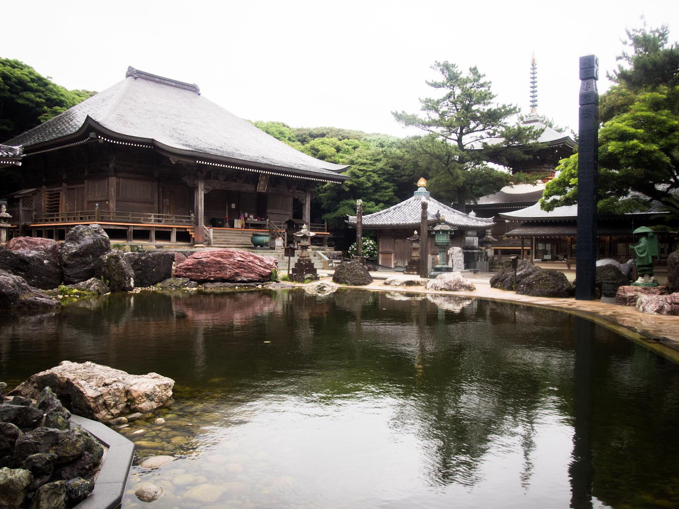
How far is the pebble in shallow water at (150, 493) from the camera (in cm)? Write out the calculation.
Edge pixels: (135, 492), (163, 492)
Real size ~ 19.2 cm
Size in the image = 163 - 135 = 28 px
Focal length ~ 480 px
Depth = focal length * real size / size in the image = 480 * 19.2 / 28 = 329.1 cm
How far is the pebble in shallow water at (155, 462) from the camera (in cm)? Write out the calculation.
Edge pixels: (139, 464), (175, 459)
Real size ~ 27.7 cm
Size in the image = sqrt((175 - 139)**2 + (464 - 459)**2) = 36 px
Depth = focal length * real size / size in the image = 480 * 27.7 / 36 = 369.3 cm
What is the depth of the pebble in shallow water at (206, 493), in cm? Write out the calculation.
Edge pixels: (183, 496), (225, 489)
Real size ~ 29.5 cm
Size in the image = sqrt((225 - 183)**2 + (496 - 489)**2) = 43 px
Depth = focal length * real size / size in the image = 480 * 29.5 / 43 = 329.3 cm
